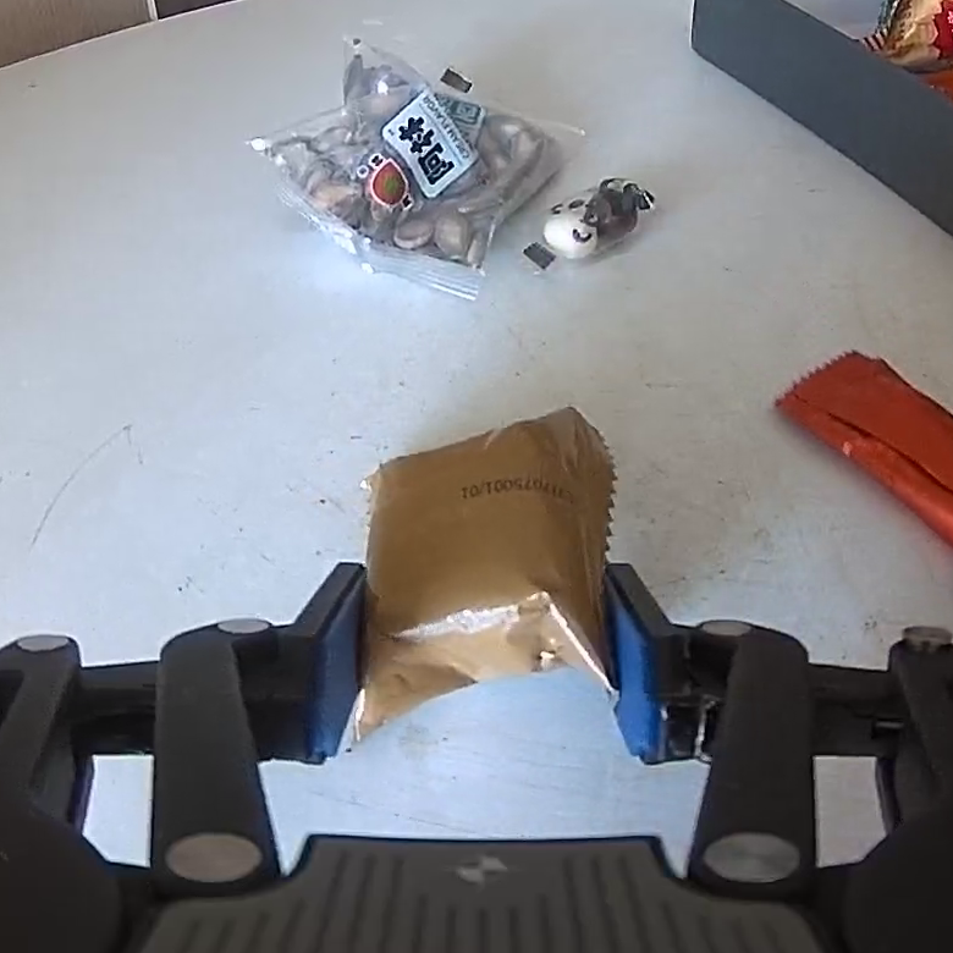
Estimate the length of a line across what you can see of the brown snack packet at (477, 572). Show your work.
Actual span ≈ 3.7 cm
Edges: (368, 570), (602, 575)
Span in the image = sqrt((602 - 368)^2 + (575 - 570)^2) = 234 px
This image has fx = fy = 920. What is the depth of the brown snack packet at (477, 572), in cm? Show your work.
Depth = focal length * actual span / span in the image = 920 * 3.7 / 234 = 14.5 cm
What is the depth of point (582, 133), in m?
0.297
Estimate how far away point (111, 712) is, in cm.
8.8
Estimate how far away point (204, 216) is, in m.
0.266
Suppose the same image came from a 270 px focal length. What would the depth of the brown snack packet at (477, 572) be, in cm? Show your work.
Depth = focal length * actual span / span in the image = 270 * 3.7 / 234 = 4.3 cm
